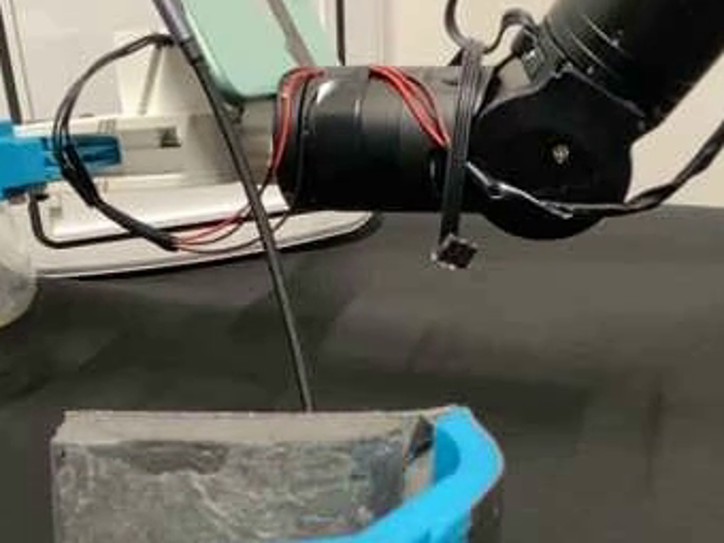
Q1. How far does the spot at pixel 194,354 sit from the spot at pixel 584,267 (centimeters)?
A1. 26.3

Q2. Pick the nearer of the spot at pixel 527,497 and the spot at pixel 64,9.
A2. spot at pixel 527,497

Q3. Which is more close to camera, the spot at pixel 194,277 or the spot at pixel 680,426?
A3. spot at pixel 680,426

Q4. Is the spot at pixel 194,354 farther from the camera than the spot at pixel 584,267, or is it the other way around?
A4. spot at pixel 584,267

